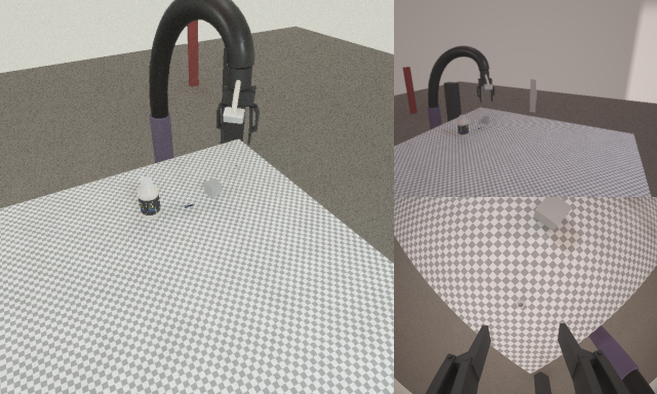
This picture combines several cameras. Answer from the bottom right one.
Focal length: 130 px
From this vantage point, how far off is the cube at pixel (552, 212)? Roughly is fine. Answer in a sentence.

Its depth is about 0.15 m.

between the surface at (628, 339) and the nut at pixel (520, 306) which is further from camera
Answer in a sentence.

It would be the surface at (628, 339).

How far away from the viewer does the surface at (588, 304) sit? Roughly is fine. Tell me briefly.

Around 0.23 m.

